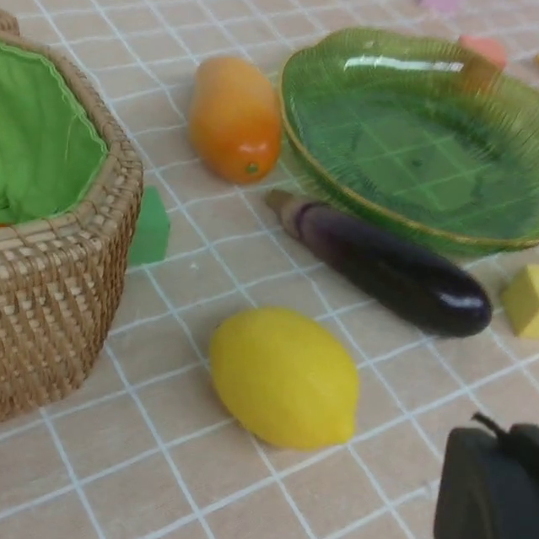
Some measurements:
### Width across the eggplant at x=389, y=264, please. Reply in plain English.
Probably around 4.0 cm.

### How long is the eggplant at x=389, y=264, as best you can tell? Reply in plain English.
It measures roughly 17.2 cm.

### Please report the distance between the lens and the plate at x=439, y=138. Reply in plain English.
It's roughly 65.4 cm from the lens.

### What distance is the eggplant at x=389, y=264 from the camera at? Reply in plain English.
That's 46.5 cm.

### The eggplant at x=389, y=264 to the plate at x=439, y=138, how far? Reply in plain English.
Straight line: 23.9 cm.

